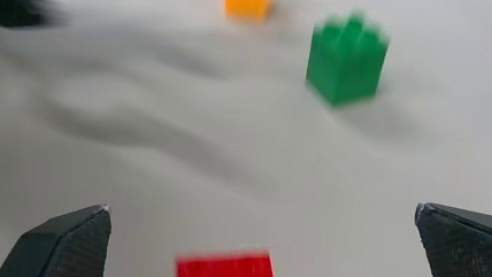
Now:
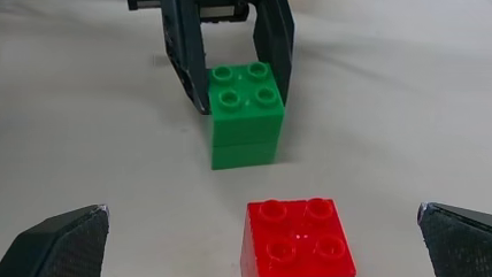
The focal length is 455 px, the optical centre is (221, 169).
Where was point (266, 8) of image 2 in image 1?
moved
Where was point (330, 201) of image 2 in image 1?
[265, 256]
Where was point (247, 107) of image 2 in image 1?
moved
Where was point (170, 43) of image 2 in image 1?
moved
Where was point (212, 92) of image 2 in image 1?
moved
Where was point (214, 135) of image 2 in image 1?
moved
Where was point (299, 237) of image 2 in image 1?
out of view
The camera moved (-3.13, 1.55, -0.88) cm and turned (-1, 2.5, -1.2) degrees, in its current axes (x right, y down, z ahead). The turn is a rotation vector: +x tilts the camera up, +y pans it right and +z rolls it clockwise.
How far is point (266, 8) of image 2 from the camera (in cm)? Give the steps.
Match in image 1: it moved, so can't triangulate
Estimated depth ≈ 22.6 cm
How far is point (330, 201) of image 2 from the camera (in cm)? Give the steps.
Match in image 1: (265, 256)
Lens distortion: small
Corrected for the turn = (265, 256) rotated by (1, -2.5, 1.2) degrees = (243, 248)
Parallax in x = 243 - 330 = -87 px
Pixels from centre = 243 - 221 = 22 px
Depth = (focal length × move right - pixels from centre × move ahead) / parallax = (455 × (-3.13) - 22 × (-0.88)) / (-87) = (-1424.15 - (-19.36)) / (-87) = -1404.79 / (-87) = 16.1 cm
